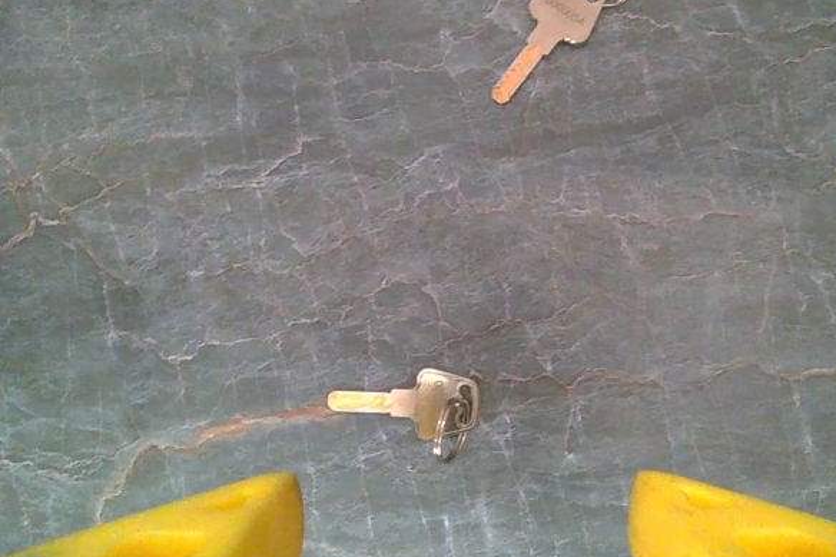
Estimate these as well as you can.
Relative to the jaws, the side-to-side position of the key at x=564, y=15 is 35mm right.
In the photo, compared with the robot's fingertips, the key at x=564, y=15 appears higher.
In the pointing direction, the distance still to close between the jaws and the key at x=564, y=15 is 146mm.
